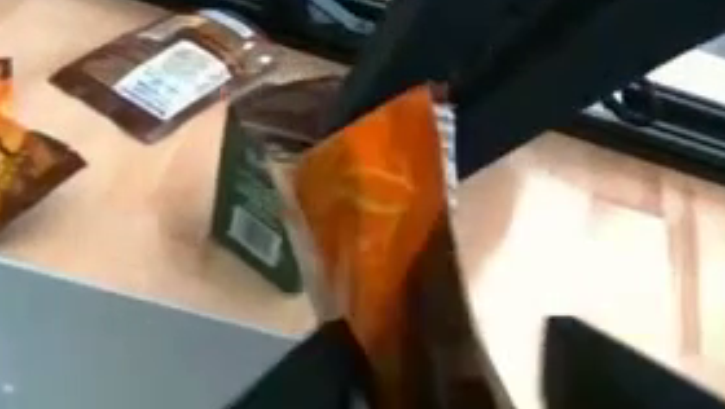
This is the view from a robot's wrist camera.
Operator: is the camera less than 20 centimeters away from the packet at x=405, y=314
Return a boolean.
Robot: true
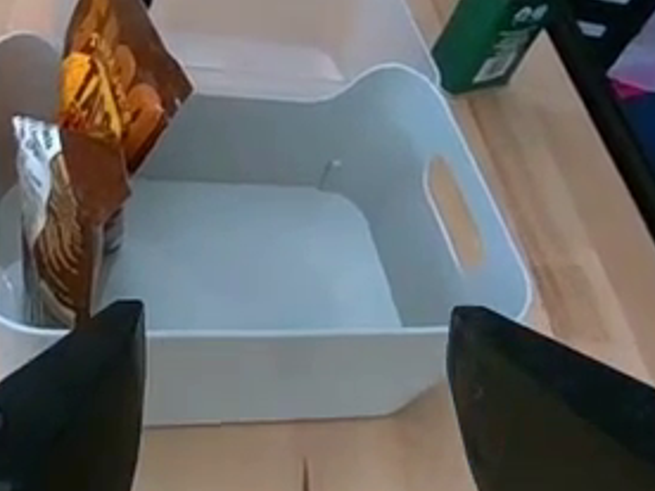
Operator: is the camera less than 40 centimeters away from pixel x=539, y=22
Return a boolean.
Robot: false
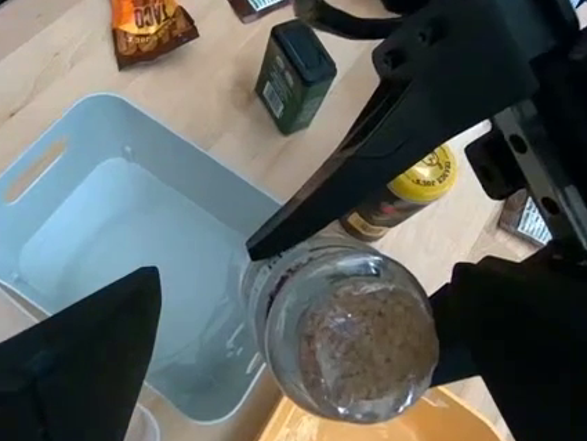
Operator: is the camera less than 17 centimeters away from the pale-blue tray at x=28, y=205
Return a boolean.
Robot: false
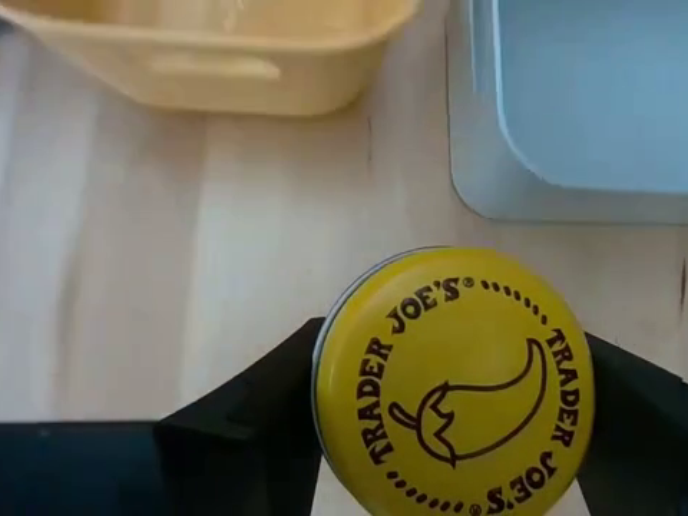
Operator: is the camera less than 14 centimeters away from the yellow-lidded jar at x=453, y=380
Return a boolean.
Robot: true
